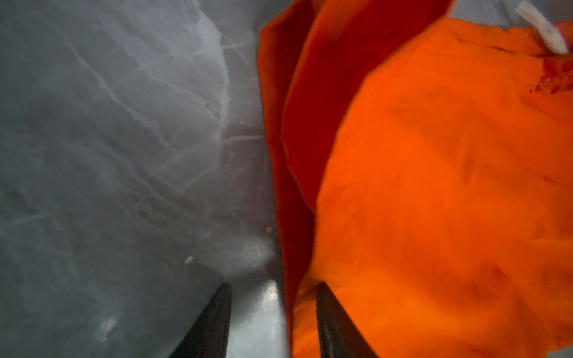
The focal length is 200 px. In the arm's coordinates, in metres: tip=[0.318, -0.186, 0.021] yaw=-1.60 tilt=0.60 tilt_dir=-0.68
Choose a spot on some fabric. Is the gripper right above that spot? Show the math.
Fabric: pixel (442, 257)
Spot straight below the gripper: (264, 285)
Gap right in the image ~ 0.119 m
Gap up in the image ~ 0.002 m
Image right, in the arm's axes = (cos(yaw), sin(yaw)) = (cos(-1.60), sin(-1.60)) = (-0.029, -1.000)
Image up, in the arm's axes = (-sin(yaw), cos(yaw)) = (1.000, -0.029)
Move = gap right * image right + gap up * image up = 0.119 * (-0.029, -1.000) + 0.002 * (1.000, -0.029) = (-0.001, -0.119) m
New position = tip + move = (0.318, -0.186) + (-0.001, -0.119) = (0.317, -0.305) m
Length of the move = sqrt((-0.001)**2 + (-0.119)**2) = 0.119 m
Lined up (within 0.02 m)? 0.119 >= 0.02, so no
